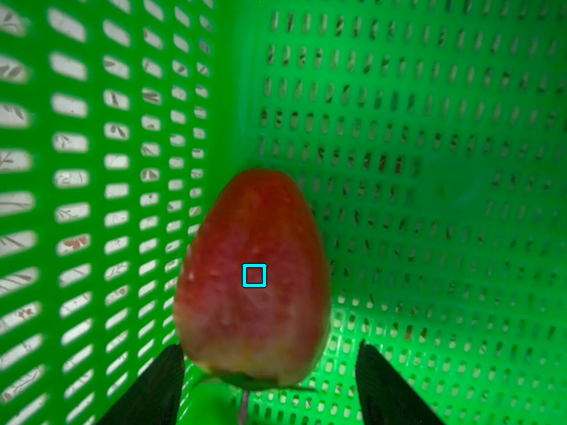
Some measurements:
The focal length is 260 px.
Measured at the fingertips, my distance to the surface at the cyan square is 3.0 cm.
